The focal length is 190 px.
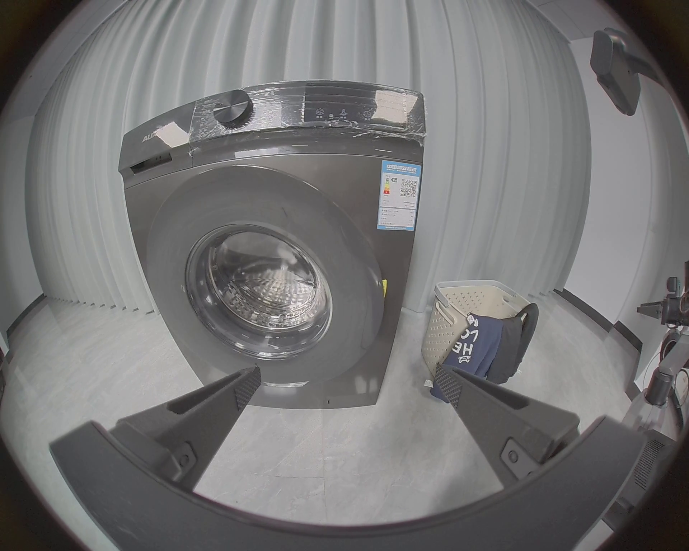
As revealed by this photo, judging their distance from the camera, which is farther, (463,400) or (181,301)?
(181,301)

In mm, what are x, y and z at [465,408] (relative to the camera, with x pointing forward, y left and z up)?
(66, -56, -62)

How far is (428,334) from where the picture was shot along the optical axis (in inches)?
28.56

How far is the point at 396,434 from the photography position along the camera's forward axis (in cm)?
47.4

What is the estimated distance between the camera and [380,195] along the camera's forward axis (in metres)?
0.28

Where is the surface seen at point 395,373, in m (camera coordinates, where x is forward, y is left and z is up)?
(0.703, -0.209, -0.406)

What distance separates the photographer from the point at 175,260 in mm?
272

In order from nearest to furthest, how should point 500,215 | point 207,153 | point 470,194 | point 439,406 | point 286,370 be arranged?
point 207,153
point 286,370
point 439,406
point 470,194
point 500,215

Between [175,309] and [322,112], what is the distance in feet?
1.50

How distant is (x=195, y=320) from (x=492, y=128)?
1476 millimetres

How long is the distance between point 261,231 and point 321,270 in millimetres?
114

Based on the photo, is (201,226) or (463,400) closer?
(463,400)

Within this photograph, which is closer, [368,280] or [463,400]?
[463,400]

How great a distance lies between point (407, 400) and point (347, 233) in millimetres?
654

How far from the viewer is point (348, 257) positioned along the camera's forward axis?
278 mm

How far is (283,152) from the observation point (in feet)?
0.77

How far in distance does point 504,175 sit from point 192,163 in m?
1.28

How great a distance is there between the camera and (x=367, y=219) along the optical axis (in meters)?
0.29

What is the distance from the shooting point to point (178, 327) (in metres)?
0.33

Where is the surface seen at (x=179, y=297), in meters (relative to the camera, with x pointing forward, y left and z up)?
(0.305, 0.337, -0.046)

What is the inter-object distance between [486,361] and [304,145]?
748 mm

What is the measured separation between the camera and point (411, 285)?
103.3 centimetres

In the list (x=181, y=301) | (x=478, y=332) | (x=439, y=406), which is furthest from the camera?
(x=439, y=406)
